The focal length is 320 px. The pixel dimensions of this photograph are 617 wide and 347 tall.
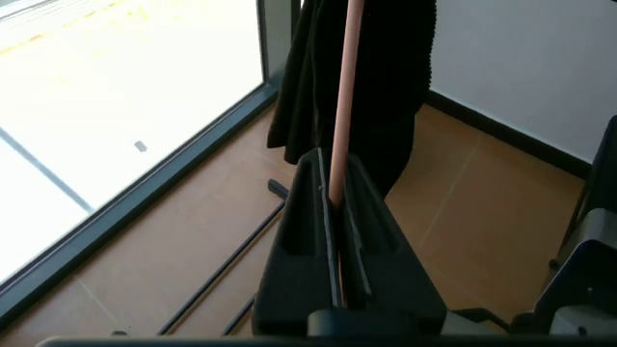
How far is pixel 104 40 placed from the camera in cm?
98.9

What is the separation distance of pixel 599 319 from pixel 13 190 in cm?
145.8

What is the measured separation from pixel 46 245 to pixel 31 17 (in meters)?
0.815

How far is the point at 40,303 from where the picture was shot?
109.0cm

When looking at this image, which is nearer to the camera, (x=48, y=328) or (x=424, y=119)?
(x=48, y=328)

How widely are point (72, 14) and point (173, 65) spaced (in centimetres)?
36.7

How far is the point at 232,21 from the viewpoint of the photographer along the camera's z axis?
1.317 meters

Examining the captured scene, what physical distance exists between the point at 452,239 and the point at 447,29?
2.931ft

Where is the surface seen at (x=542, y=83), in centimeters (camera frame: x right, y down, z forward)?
(96.3, -37.0, 124.3)

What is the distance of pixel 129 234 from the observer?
123.7cm

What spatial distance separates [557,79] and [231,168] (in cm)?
138.3

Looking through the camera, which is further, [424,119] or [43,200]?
[424,119]

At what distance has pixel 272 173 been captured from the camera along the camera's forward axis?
4.607 ft

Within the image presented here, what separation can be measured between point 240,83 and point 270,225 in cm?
73.6

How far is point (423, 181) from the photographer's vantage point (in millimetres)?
1389

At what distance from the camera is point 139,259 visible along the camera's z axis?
1.179 metres

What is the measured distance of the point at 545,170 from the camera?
1429 mm

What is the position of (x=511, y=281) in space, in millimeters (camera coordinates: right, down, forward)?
(774, 402, 1149)

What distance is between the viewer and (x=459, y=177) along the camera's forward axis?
1.404 metres

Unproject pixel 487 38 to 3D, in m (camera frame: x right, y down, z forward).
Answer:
(0.746, -0.558, 1.255)
